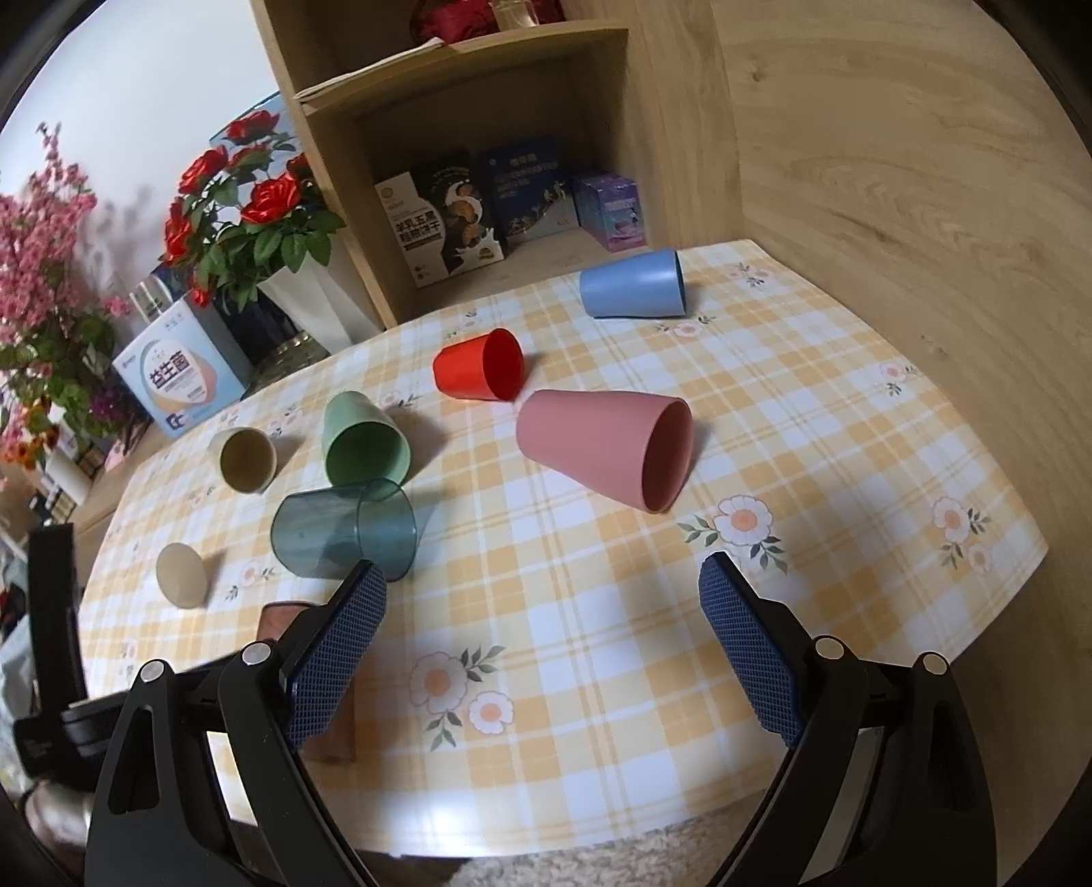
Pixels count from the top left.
Q1. To reach where the beige cup @ (244, 457) sits, must the pink cup @ (627, 445) move closer to the camera or farther from the camera?
A1. Farther.

Q2. To reach the pink cup @ (627, 445), does the blue-white box @ (183, 368) need to go left or right, judging by the image?
A2. Right.

Q3. Against the pink cup @ (627, 445) as a reference, what is the depth of the blue-white box @ (183, 368) relative to the camera? Answer farther or closer.
A3. Farther.

Q4. Is the 20 centimetres finger gap wide enough to fit the pink cup @ (627, 445)? True or false?
A4. True.

Q5. The pink cup @ (627, 445) is where the beige cup @ (244, 457) has to end up. Which way does it move, left or right?
A5. Right.

